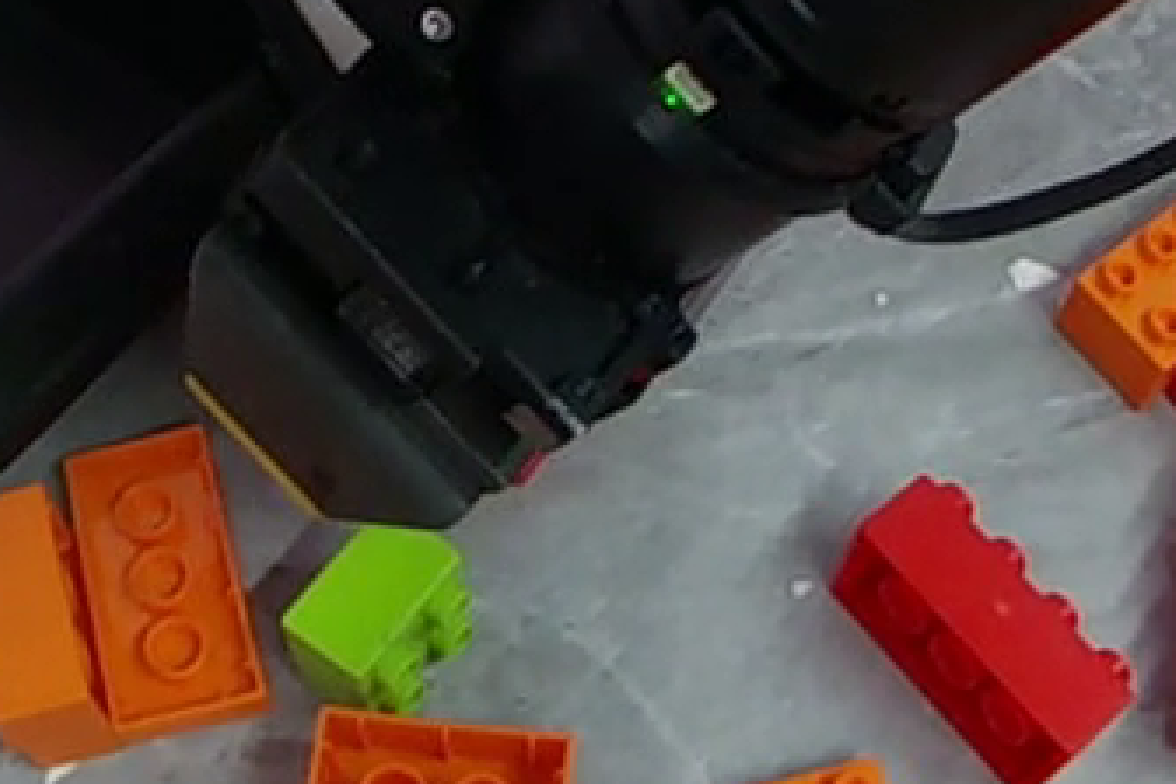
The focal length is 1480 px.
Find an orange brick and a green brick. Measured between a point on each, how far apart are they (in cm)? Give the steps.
Orange brick: at (1153, 292), depth ~ 32.2 cm
Green brick: at (383, 610), depth ~ 26.7 cm
Gap in the image plane ~ 18.5 cm
Depth gap = 32.2 - 26.7 = 5.5 cm
Distance = sqrt(gap in the image plane**2 + depth gap**2) = sqrt(18.5**2 + 5.5**2) = 19.3 cm
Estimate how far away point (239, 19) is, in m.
0.33
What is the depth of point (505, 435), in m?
0.22
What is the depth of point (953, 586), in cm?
26.7
